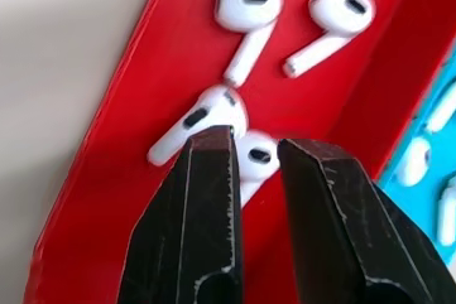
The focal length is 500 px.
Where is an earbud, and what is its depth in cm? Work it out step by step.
Location: (220, 106)
Edges: (163, 135), (243, 105)
Apparent size = √((243 − 163)² + (135 − 105)²) = 85 px
True size ≈ 2.5 cm
Distance from the camera = focal length × true size / apparent size = 500 × 2.5 / 85 = 14.7 cm
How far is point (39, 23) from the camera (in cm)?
13.7
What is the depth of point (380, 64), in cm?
15.5
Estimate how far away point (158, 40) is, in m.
0.144
